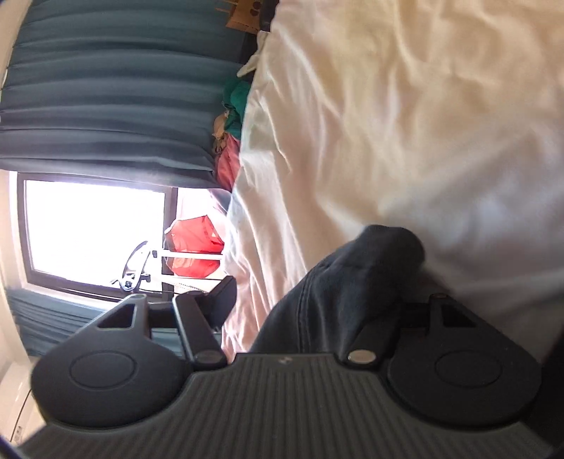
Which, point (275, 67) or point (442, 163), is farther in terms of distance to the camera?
point (275, 67)

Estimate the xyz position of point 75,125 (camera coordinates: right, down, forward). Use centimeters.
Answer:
(-127.9, -55.8, 113.4)

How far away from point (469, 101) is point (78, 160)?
1.70 meters

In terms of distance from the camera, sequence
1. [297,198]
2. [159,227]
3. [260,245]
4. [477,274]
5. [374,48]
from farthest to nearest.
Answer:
[159,227]
[260,245]
[297,198]
[374,48]
[477,274]

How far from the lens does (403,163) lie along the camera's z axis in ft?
0.48

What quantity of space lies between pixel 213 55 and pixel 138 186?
0.96 m

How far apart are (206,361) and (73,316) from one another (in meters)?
2.20

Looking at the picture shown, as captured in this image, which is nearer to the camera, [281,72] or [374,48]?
[374,48]

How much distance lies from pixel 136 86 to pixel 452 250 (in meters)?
1.67

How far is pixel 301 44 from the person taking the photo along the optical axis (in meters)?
0.32

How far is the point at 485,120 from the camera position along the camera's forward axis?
0.09m

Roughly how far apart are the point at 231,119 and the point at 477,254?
1.14m

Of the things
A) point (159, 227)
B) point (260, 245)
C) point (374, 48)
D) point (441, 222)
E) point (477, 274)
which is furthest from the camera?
point (159, 227)

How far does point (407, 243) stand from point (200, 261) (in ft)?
4.26

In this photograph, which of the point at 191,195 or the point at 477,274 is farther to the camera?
the point at 191,195

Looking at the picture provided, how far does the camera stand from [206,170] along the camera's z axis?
1.31 meters

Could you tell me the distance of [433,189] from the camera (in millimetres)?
122

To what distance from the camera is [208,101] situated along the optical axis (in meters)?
1.39

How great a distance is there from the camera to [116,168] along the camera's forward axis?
1.20 meters

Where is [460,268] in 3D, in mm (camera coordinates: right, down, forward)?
(77, 22, 96)

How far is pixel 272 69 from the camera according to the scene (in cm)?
41.0

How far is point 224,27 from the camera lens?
127.5cm

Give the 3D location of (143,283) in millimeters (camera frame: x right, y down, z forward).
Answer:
(-634, 292, 1022)
